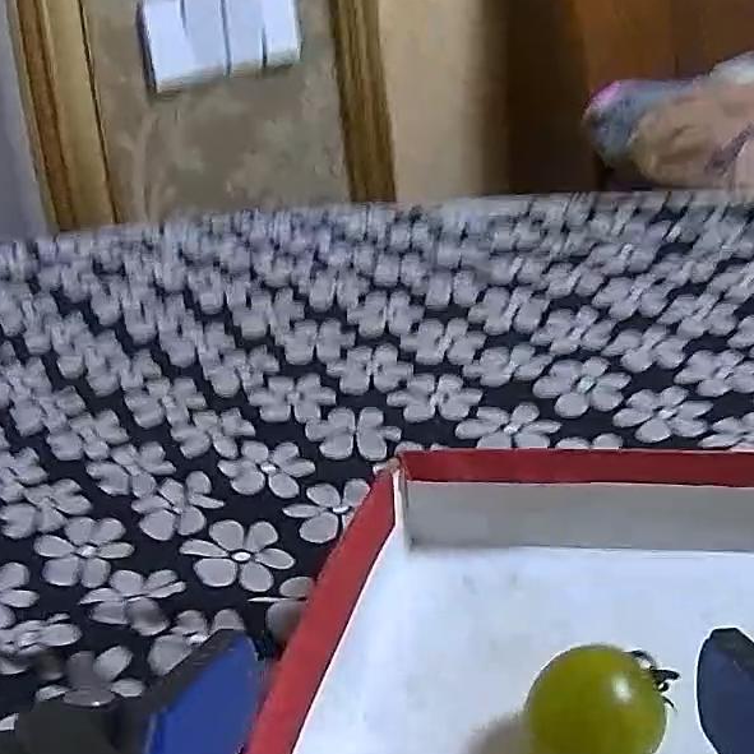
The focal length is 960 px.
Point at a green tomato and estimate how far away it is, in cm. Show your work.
Location: (591, 712)
Opposite edges: (524, 715), (666, 715)
Span in pixels = 666 - 524 = 142 px
Real span ≈ 3.4 cm
Depth = focal length · real span / span in pixels = 960 · 3.4 / 142 = 23.0 cm
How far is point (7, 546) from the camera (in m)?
0.33
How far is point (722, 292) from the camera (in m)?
0.47
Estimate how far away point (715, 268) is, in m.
0.50
